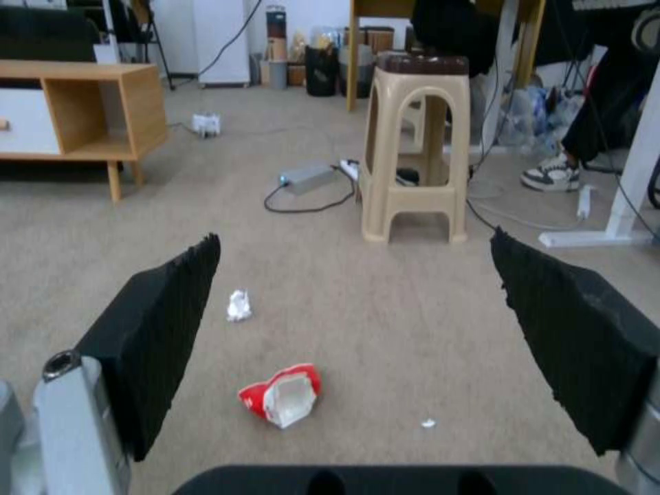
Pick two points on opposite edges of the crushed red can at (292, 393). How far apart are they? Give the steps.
Actual size: about 13.6 cm
Endpoints: (253, 412), (320, 381)
Apparent size = sqrt((320 - 253)^2 + (412 - 381)^2) = 74 px
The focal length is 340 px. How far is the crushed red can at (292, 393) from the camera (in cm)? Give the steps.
Depth = focal length * actual size / apparent size = 340 * 13.6 / 74 = 62.5 cm
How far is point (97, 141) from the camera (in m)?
1.441
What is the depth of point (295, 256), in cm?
110.5
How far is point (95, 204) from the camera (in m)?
1.369
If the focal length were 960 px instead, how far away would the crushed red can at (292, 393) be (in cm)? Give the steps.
Depth = focal length * actual size / apparent size = 960 * 13.6 / 74 = 176.4 cm
